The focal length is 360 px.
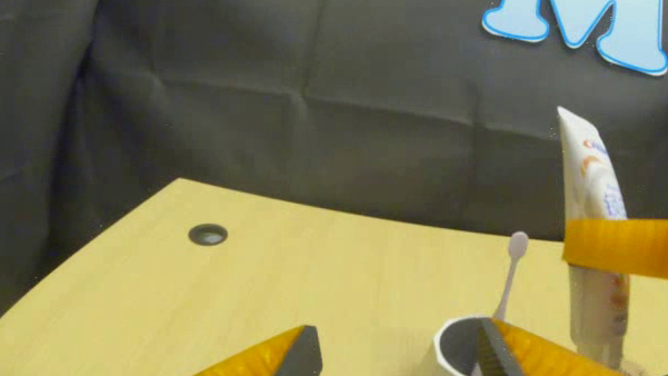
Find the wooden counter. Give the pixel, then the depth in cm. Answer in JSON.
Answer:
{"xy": [300, 293], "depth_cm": 41.1}

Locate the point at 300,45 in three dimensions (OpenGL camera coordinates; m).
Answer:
(-0.064, 0.271, -0.557)

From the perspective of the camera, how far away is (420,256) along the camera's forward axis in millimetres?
509

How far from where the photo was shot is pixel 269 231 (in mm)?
535

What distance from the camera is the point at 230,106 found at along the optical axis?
62.6 cm

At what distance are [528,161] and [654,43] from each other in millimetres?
390

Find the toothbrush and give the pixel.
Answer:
(510,271)

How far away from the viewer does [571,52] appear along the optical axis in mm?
471

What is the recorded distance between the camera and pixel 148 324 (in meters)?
0.318

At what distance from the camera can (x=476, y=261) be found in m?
0.500

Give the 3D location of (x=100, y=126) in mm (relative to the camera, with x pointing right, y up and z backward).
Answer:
(-560, 151, -700)

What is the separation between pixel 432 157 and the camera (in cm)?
59.6

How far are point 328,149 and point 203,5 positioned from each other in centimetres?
39.6

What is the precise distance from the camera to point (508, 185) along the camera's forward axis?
0.593 metres

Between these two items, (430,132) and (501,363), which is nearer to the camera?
(501,363)

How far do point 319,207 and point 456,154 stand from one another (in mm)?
278

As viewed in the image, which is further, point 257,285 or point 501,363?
point 257,285

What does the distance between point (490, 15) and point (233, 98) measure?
478 millimetres
